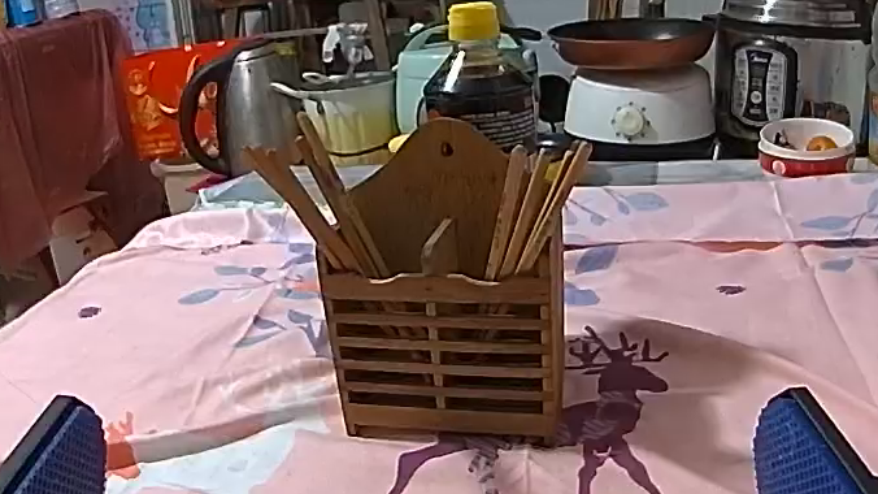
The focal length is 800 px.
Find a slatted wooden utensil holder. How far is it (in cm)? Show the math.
Pixel: (433, 354)
Edge pixels: (437, 120), (443, 433)
Size in pixels = sqrt((443 - 437)**2 + (433 - 120)**2) = 313 px
True size ~ 20.3 cm
Depth = focal length * true size / size in pixels = 800 * 20.3 / 313 = 51.9 cm
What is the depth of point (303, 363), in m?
0.595
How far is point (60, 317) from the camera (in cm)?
72.3
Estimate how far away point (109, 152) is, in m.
2.326
